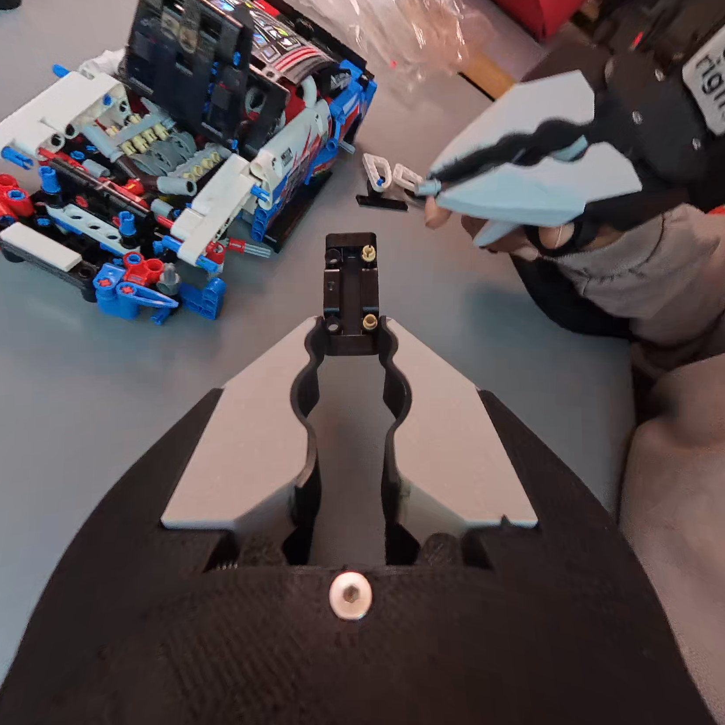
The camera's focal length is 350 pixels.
**Question:** Of the two, pixel (16, 76) and pixel (82, 165), which is closest to the camera?
**Answer:** pixel (82, 165)

**Question:** I need to know if pixel (498, 19) is closer than 50 centimetres to the camera. True or false?
**Answer:** False.

**Question:** Pixel (587, 276) — depth in cm? Digits only.
**Answer:** 29.8

**Question:** Work out which of pixel (22, 165) and pixel (386, 101) is closer to the camera.
**Answer:** pixel (22, 165)

**Question:** depth of pixel (270, 55)
Report lengths in cm. Digits only.
**Answer:** 17.8

**Question:** how far away is pixel (270, 55) from pixel (22, 165)
Report lengths in cm. Digits only.
**Answer:** 12.7

